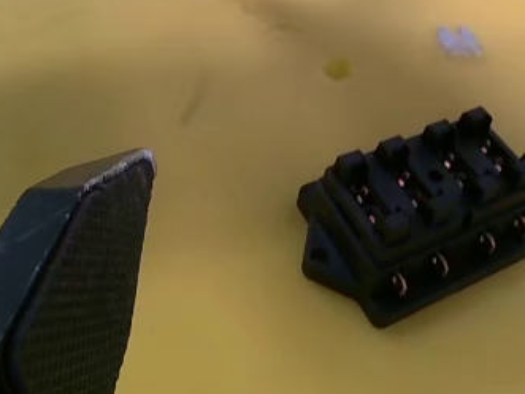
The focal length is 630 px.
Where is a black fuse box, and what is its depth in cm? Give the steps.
Position in the image: (416, 216)
Endpoints: (382, 142), (456, 290)
Size in pixels = sqrt((456 - 382)**2 + (290 - 142)**2) = 165 px
Physical size ~ 5.0 cm
Depth = focal length * physical size / size in pixels = 630 * 5.0 / 165 = 19.1 cm
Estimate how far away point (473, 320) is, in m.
0.19
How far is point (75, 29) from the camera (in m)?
0.26
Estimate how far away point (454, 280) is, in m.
0.19
